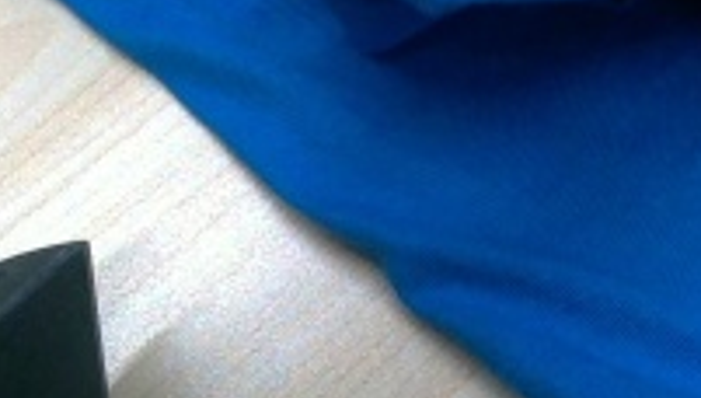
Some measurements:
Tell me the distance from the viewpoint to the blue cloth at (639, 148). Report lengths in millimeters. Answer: 98 millimeters.
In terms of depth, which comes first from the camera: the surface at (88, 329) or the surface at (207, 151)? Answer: The surface at (88, 329).
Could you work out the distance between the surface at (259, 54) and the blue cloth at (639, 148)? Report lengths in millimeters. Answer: 54 millimeters.
